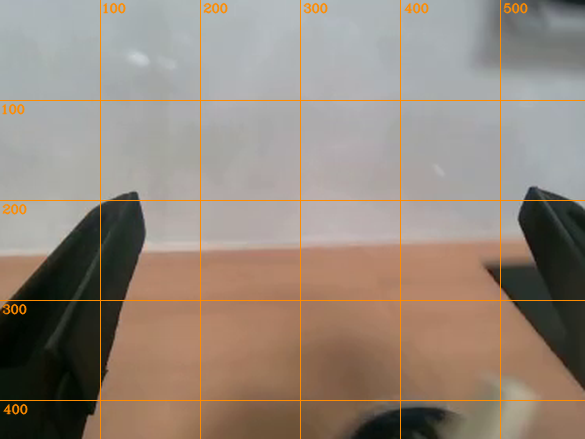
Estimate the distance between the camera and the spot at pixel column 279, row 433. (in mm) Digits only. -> 525
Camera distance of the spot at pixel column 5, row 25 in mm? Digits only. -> 574
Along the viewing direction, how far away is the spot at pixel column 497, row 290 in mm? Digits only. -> 805
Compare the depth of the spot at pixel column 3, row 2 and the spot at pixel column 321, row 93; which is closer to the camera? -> spot at pixel column 3, row 2
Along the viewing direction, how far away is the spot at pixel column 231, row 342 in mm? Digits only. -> 619
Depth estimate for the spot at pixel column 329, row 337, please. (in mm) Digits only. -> 654
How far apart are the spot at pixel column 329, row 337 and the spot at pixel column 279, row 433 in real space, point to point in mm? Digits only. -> 160
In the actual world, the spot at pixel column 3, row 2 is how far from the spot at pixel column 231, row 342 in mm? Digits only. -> 464
